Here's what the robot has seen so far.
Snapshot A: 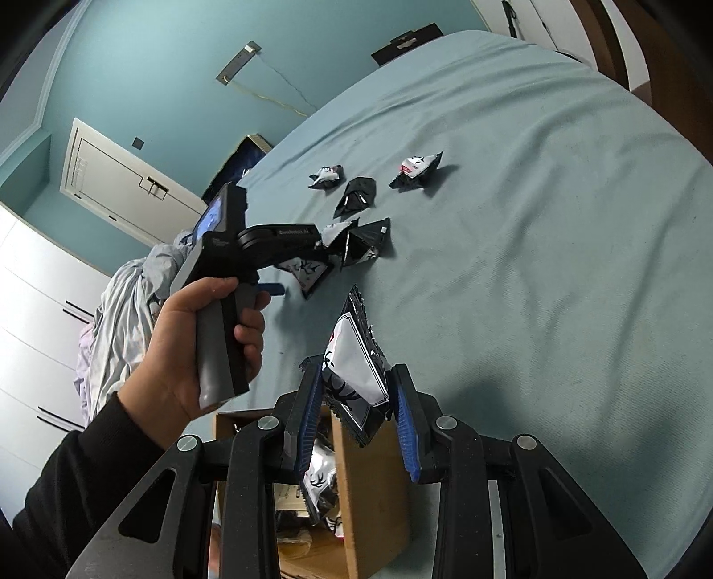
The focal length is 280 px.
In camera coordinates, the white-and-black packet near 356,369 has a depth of 112 mm.
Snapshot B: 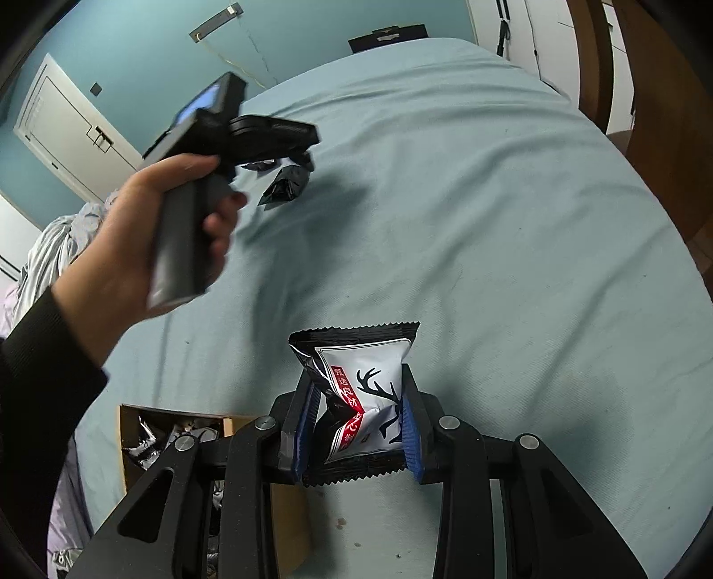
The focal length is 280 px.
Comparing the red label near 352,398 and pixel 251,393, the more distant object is pixel 251,393.
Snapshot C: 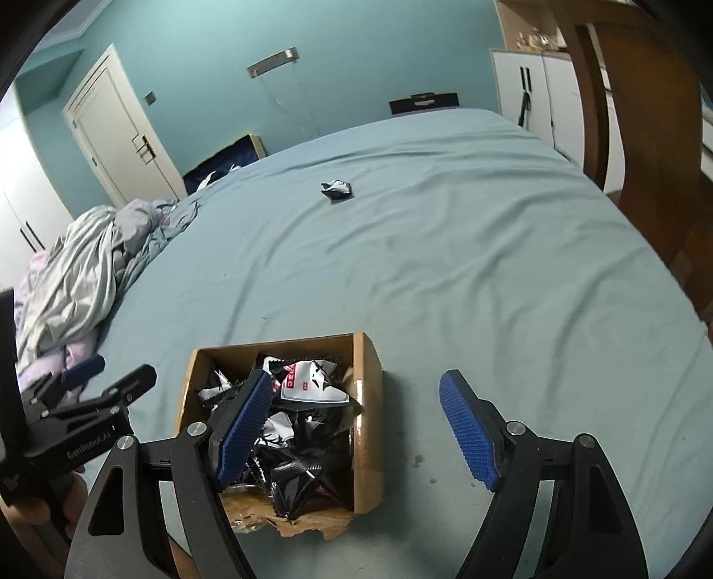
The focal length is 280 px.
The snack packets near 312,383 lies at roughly 165 mm from the camera.
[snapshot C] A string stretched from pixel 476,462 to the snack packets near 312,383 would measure 115 mm.
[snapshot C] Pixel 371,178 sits 497 mm from the camera.
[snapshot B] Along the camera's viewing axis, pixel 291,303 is 177 mm out.
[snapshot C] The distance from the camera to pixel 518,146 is 450 mm.
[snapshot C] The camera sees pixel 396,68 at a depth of 1185 mm.
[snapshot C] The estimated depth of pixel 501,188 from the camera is 371 mm.
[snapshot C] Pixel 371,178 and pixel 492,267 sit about 318 mm from each other.
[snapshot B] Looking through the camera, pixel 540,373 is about 111 mm away.
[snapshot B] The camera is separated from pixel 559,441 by 94 mm.
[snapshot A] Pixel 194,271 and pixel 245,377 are 92 mm apart.
